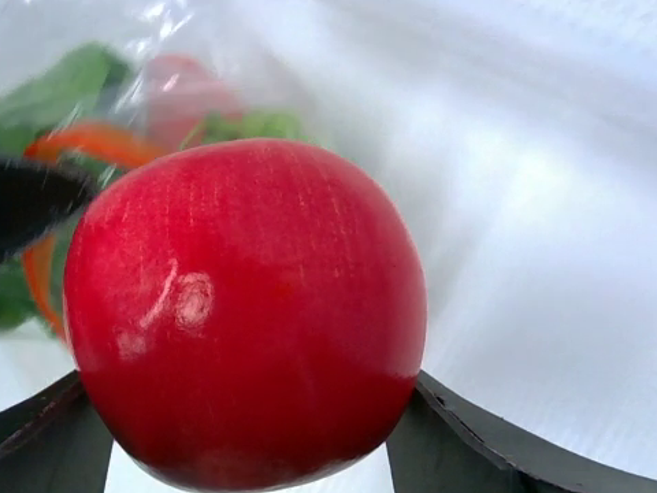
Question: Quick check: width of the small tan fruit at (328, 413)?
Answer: Can't see any small tan fruit

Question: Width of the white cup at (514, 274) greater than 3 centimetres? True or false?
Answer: No white cup in this image

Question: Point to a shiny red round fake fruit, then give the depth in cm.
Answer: (251, 310), 9.2 centimetres

